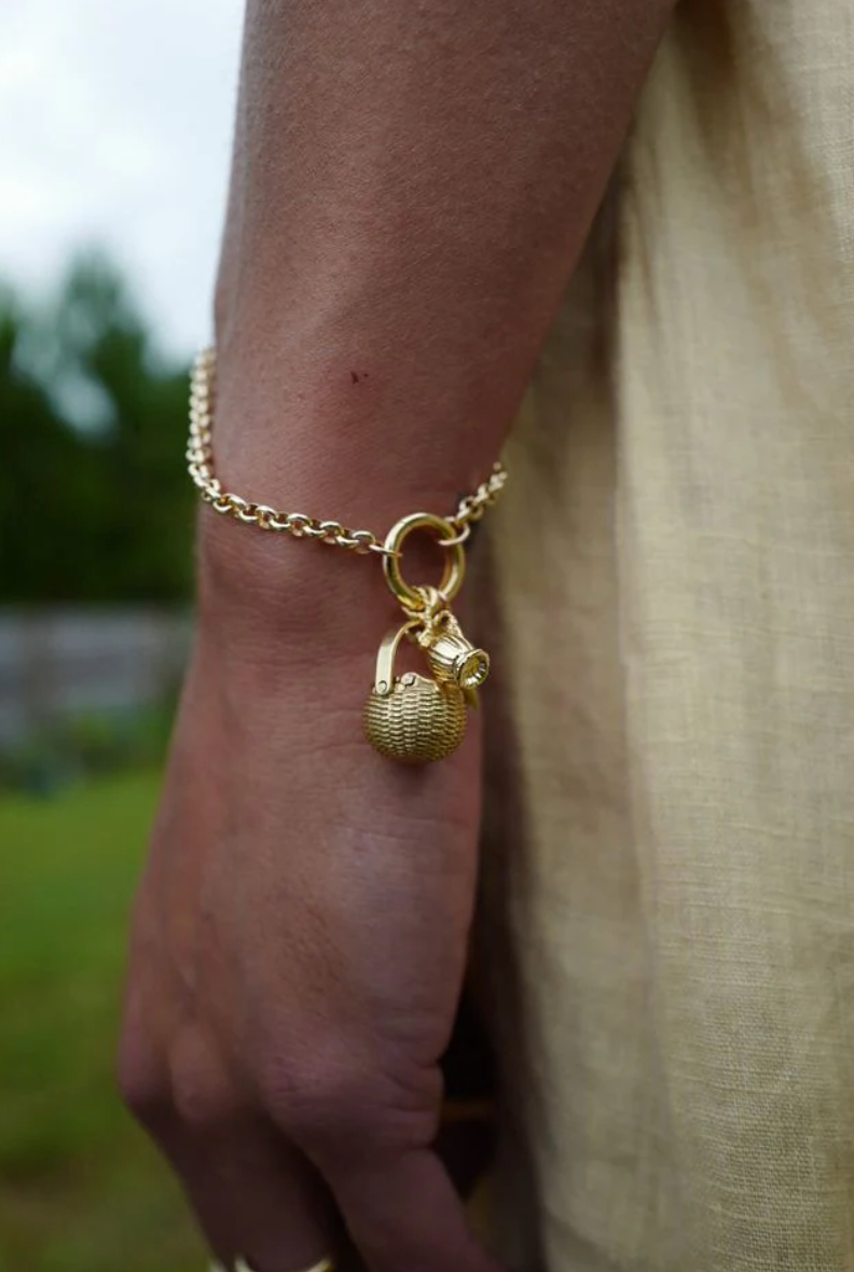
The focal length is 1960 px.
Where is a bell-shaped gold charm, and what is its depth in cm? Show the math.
Location: (413, 710)
Endpoints: (383, 640), (432, 760)
Size in pixels = sqrt((432 - 383)^2 + (760 - 640)^2) = 130 px
True size ≈ 2.3 cm
Distance from the camera = focal length * true size / size in pixels = 1960 * 2.3 / 130 = 34.7 cm
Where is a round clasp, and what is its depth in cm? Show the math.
Location: (450, 564)
Endpoints: (421, 608), (425, 513)
Size in pixels = sqrt((425 - 421)^2 + (608 - 513)^2) = 95 px
True size ≈ 1.7 cm
Distance from the camera = focal length * true size / size in pixels = 1960 * 1.7 / 95 = 35.1 cm
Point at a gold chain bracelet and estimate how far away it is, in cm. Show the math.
Location: (424, 608)
Endpoints: (195, 364), (466, 722)
Size in pixels = sqrt((466 - 195)^2 + (722 - 364)^2) = 449 px
True size ≈ 8.1 cm
Distance from the camera = focal length * true size / size in pixels = 1960 * 8.1 / 449 = 35.4 cm
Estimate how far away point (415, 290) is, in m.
0.346
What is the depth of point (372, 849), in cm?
35.0
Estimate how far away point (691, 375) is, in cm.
35.1
